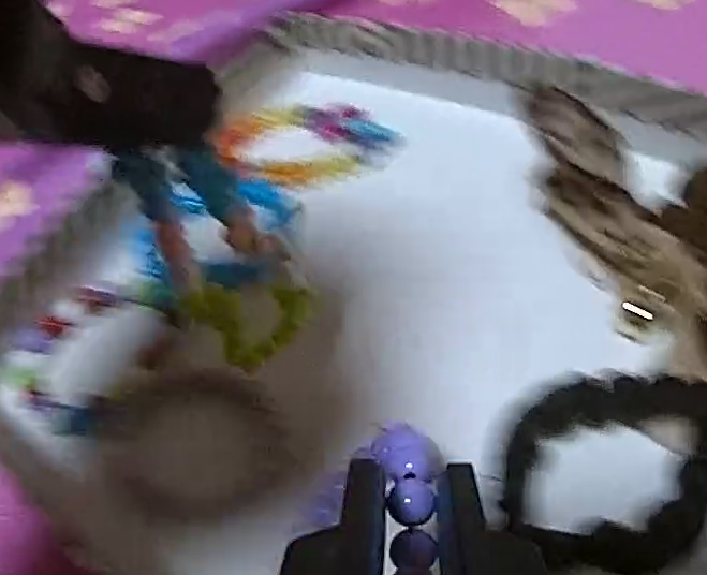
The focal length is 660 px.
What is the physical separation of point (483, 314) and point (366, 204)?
7.0cm

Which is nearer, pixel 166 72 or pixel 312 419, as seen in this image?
pixel 166 72

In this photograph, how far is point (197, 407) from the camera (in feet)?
0.693

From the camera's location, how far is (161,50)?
0.353 meters

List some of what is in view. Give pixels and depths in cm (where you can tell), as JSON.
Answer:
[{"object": "purple bead bracelet", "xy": [411, 524]}, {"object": "black scrunchie", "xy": [612, 480], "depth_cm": 16.5}]

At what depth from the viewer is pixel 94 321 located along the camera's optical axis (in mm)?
248

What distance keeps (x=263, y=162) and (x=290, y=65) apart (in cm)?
6.3

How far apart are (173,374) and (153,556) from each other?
6.4cm

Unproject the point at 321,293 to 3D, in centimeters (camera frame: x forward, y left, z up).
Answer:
(23.0, 1.1, -0.2)

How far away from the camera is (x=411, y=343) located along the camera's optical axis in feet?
0.684

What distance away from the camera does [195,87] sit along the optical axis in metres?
0.130

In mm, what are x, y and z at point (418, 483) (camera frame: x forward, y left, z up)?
(118, -12, -36)

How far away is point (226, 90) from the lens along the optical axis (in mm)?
289

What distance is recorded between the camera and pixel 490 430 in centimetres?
18.4

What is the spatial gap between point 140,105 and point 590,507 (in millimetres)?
147

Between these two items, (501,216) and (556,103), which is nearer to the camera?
(556,103)

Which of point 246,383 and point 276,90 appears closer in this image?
point 246,383

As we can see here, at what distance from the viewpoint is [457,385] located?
7.68 inches
